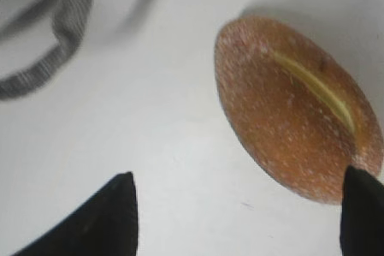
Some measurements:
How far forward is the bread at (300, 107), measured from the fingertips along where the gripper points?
The bread at (300, 107) is 77 mm ahead.
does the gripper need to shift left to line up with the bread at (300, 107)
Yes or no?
No
